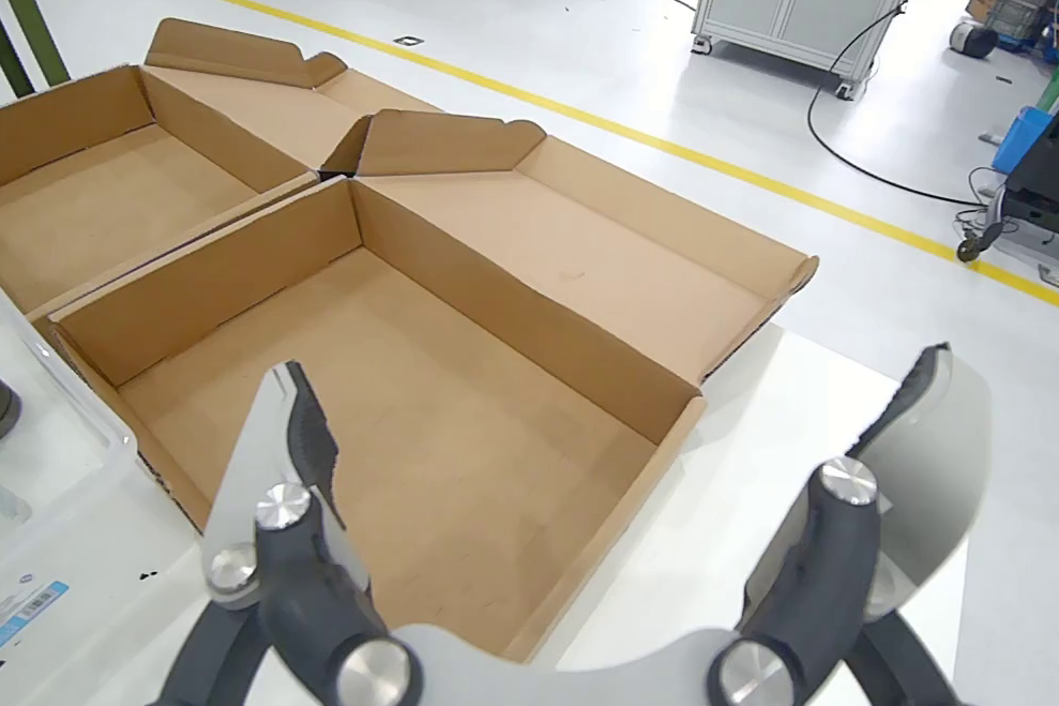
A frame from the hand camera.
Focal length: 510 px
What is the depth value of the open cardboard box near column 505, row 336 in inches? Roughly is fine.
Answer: 15 inches
